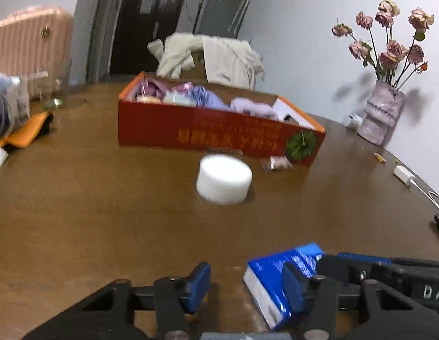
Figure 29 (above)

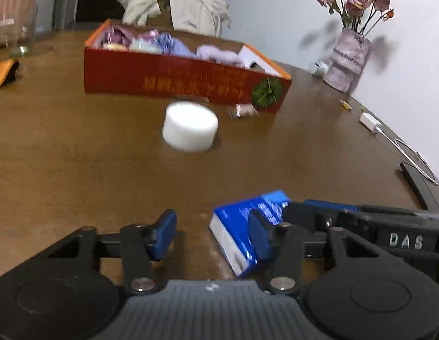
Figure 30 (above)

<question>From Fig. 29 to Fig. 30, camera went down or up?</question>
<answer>Down.</answer>
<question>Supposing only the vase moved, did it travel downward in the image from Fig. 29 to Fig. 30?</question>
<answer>No.</answer>
